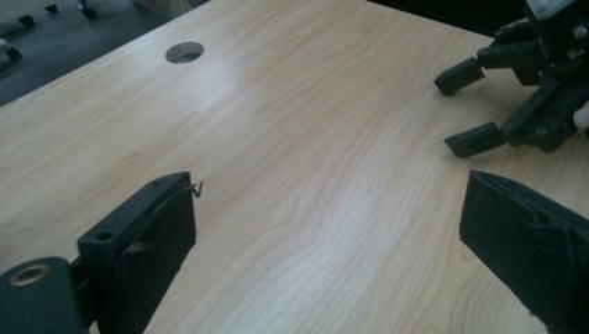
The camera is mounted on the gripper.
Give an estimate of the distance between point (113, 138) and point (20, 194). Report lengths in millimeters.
88mm
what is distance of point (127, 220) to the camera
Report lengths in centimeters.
6.5cm
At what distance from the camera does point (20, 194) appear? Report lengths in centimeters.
26.4cm
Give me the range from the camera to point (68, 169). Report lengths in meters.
0.279m
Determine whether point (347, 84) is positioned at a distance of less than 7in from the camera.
no
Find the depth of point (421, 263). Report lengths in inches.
8.3in
